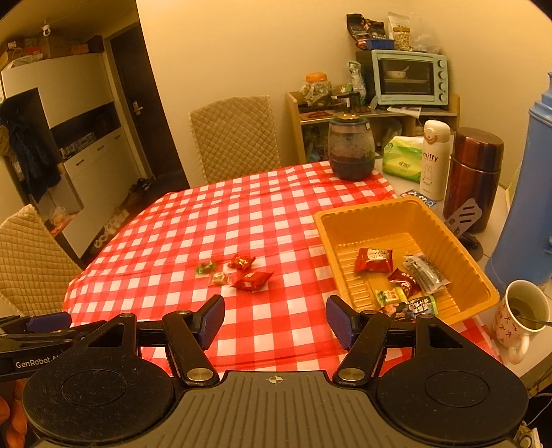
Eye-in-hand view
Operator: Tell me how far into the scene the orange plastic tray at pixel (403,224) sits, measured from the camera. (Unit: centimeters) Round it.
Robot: The camera is 45 cm from the orange plastic tray at pixel (403,224).
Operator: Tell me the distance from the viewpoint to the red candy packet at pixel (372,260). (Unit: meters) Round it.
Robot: Looks like 0.39 m.
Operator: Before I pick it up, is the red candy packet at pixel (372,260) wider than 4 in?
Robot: No
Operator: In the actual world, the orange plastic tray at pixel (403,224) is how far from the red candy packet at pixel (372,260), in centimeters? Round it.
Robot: Just about 13 cm.
